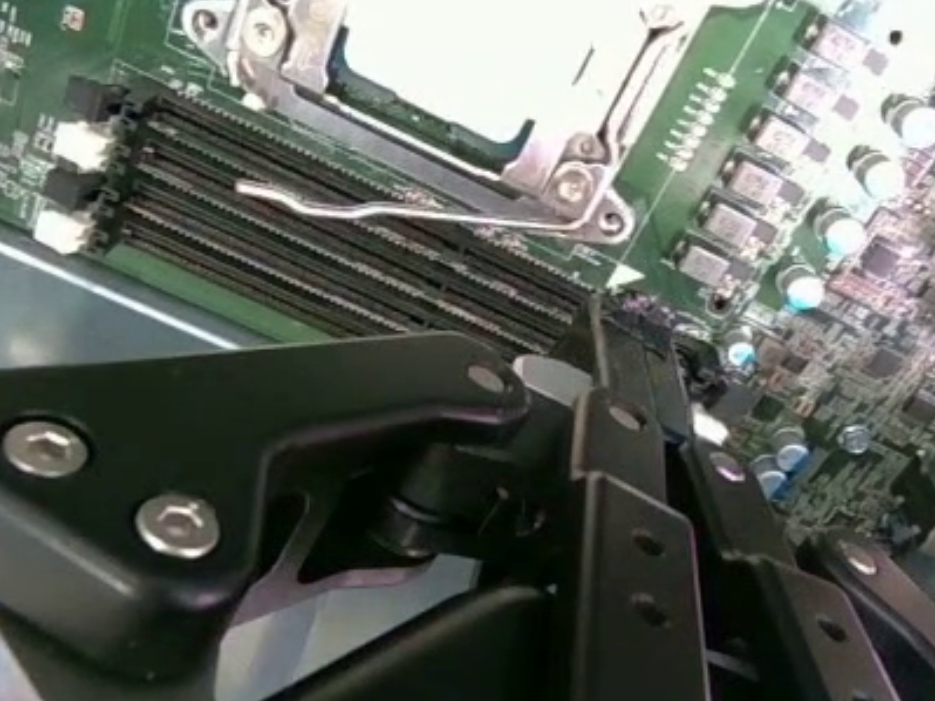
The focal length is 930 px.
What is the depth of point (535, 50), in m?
0.18
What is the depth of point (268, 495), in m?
0.09
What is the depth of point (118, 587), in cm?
6.8
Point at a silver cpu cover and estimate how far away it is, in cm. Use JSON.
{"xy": [516, 8], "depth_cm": 17.7}
